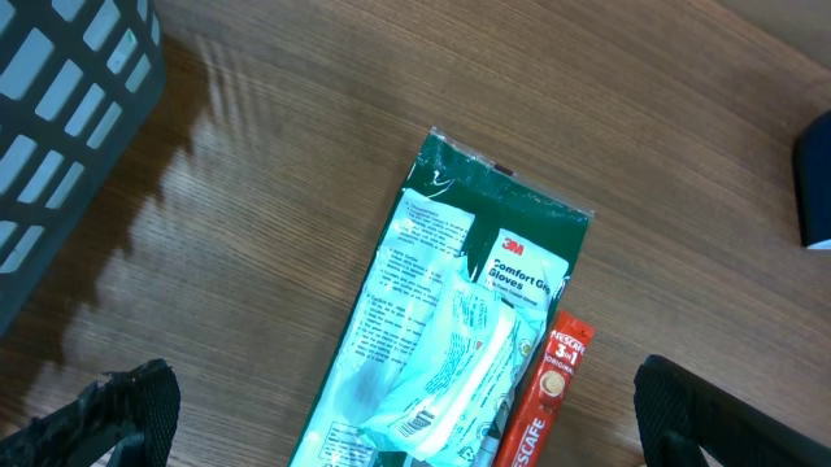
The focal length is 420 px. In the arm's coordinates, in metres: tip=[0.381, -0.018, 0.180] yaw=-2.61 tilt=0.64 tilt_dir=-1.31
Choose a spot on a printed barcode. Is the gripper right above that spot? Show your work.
Printed barcode: at (422, 420)
Going straight down, the gripper lands at: (359, 329)
Offset right in the image: about 0.036 m
Offset up in the image: about -0.050 m
Image right, in the arm's axes = (cos(yaw), sin(yaw)) = (cos(-2.61), sin(-2.61)) = (-0.862, -0.507)
Image up, in the arm's axes = (-sin(yaw), cos(yaw)) = (0.507, -0.862)
Move = offset right * image right + offset up * image up = 0.036 * (-0.862, -0.507) + (-0.050) * (0.507, -0.862) = (-0.056, 0.025) m
Goal = tip + move = (0.381, -0.018) + (-0.056, 0.025) = (0.325, 0.007) m
Length of the move = sqrt((-0.056)^2 + 0.025^2) = 0.061 m
Lined up (within 0.02 m)? 0.061 >= 0.02, so no
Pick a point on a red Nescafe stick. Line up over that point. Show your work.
Red Nescafe stick: at (569, 337)
Going straight down, the gripper lands at: (359, 329)
Offset right in the image: about 0.151 m
Offset up in the image: about -0.008 m
Image right, in the arm's axes = (cos(yaw), sin(yaw)) = (cos(-2.61), sin(-2.61)) = (-0.862, -0.507)
Image up, in the arm's axes = (-sin(yaw), cos(yaw)) = (0.507, -0.862)
Move = offset right * image right + offset up * image up = 0.151 * (-0.862, -0.507) + (-0.008) * (0.507, -0.862) = (-0.134, -0.070) m
Goal = tip + move = (0.381, -0.018) + (-0.134, -0.070) = (0.247, -0.088) m
Length of the move = sqrt((-0.134)^2 + (-0.070)^2) = 0.151 m
Lined up before moving (within 0.02 m)? 0.151 >= 0.02, so no
